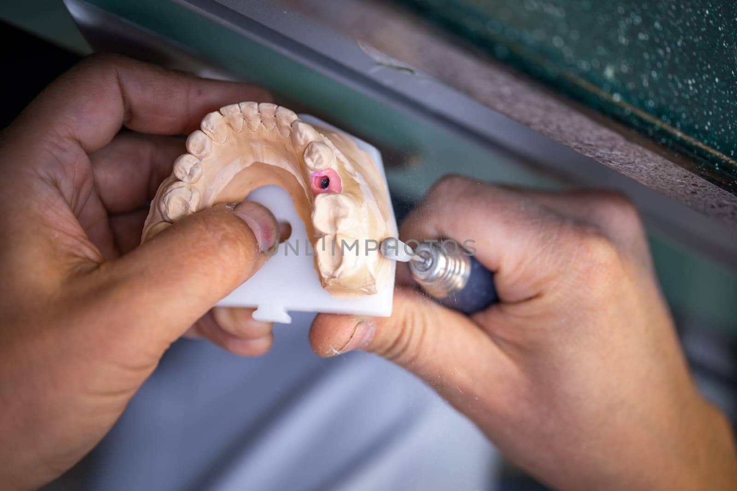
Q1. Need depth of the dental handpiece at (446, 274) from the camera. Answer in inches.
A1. 7.3 inches

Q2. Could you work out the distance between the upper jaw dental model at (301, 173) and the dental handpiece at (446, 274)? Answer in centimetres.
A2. 4.8 centimetres

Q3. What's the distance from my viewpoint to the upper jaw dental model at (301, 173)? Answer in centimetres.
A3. 18.1 centimetres

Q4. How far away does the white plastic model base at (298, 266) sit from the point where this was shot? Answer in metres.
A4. 0.187 metres

